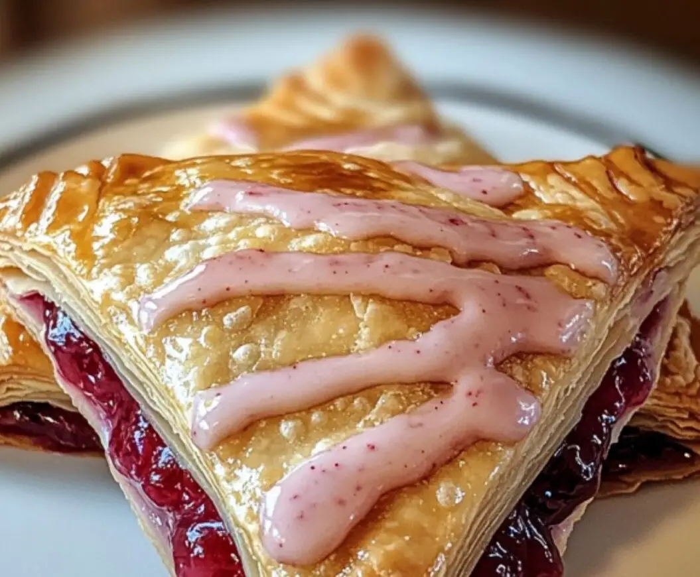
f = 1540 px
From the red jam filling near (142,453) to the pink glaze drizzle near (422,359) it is 4.8 cm.
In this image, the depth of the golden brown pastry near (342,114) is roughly 32.3 cm.
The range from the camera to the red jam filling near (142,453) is 23.6 cm.
